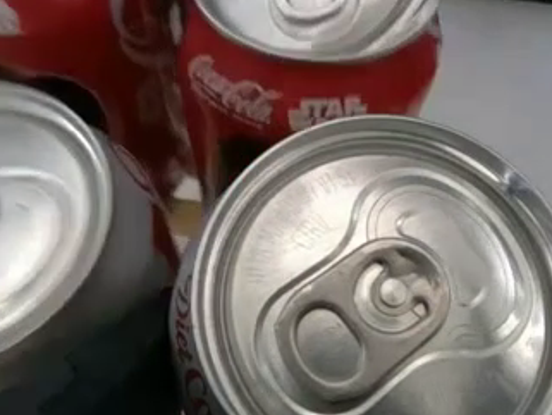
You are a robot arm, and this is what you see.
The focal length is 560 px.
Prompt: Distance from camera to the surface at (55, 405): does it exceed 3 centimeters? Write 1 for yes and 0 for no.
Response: 1

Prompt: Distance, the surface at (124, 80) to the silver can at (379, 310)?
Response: 10.9 centimeters.

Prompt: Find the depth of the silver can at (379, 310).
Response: 7.9 centimeters.

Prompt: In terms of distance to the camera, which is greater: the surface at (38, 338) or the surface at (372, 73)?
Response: The surface at (372, 73).

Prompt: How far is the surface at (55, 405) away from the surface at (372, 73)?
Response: 8.4 centimeters.

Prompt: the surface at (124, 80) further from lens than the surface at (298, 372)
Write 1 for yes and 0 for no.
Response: 1

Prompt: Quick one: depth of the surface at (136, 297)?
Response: 10.0 centimeters.

